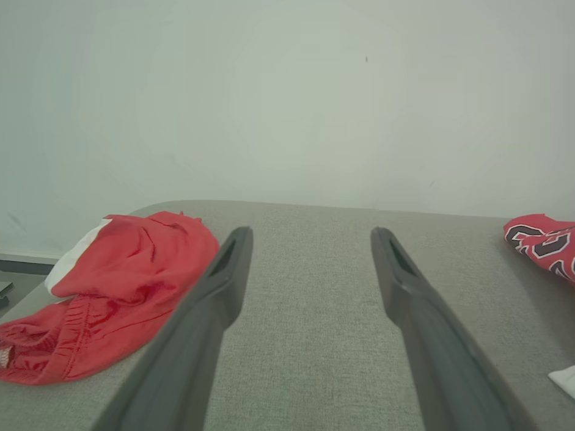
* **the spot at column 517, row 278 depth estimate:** 12.6 inches
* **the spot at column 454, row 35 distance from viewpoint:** 21.6 inches
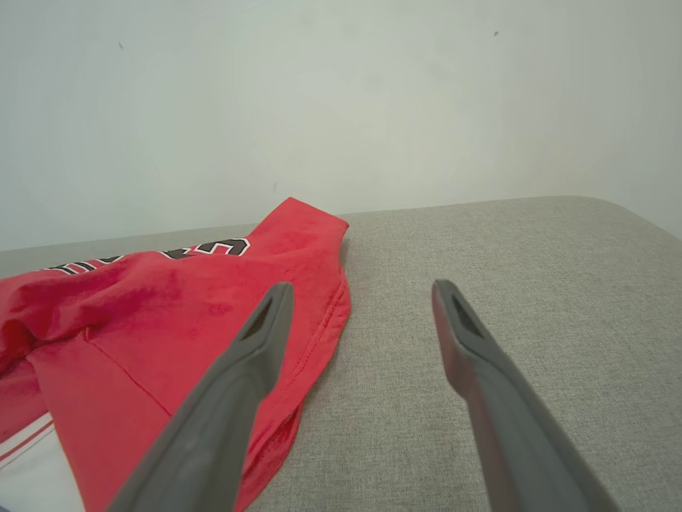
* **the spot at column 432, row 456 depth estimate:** 6.6 inches
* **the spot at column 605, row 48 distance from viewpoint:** 20.5 inches
